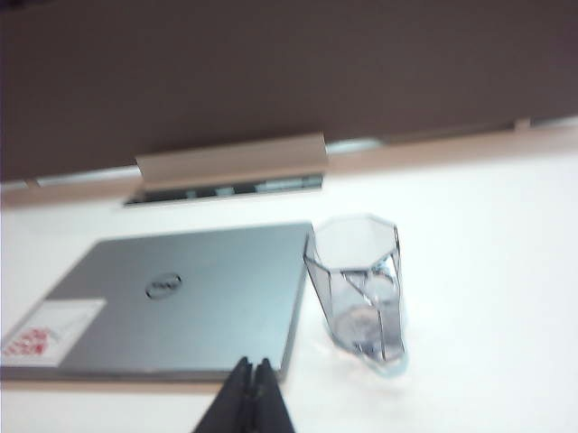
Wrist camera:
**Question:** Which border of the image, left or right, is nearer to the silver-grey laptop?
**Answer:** Left

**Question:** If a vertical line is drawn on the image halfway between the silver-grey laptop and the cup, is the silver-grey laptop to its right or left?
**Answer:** Left

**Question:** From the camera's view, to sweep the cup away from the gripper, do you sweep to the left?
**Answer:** No

